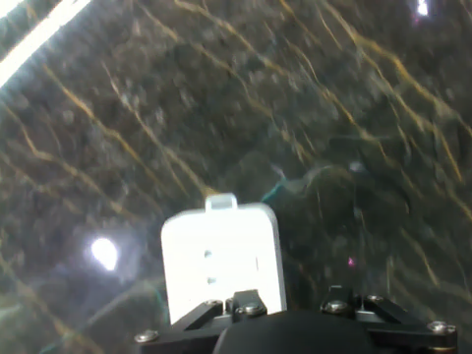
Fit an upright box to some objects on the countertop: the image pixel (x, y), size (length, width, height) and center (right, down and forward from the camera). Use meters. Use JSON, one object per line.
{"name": "white plastic case", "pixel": [224, 248], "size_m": [0.074, 0.074, 0.028], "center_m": [-0.006, 0.051, 0.298]}

